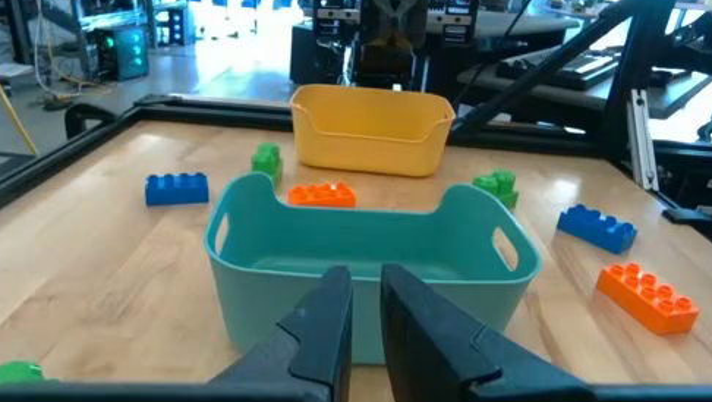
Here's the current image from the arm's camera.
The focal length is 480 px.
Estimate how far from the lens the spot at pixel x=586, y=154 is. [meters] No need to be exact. I'd estimate 0.75 meters.
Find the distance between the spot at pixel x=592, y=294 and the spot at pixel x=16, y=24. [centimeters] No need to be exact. That's roughly 473 centimeters.
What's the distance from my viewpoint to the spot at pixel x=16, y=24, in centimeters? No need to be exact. Close to 372 centimeters.
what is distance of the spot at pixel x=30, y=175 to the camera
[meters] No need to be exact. It's 0.48 meters away.
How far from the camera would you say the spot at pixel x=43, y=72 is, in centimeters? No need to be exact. Roughly 392 centimeters.
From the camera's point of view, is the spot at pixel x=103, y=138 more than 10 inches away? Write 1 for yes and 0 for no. 1
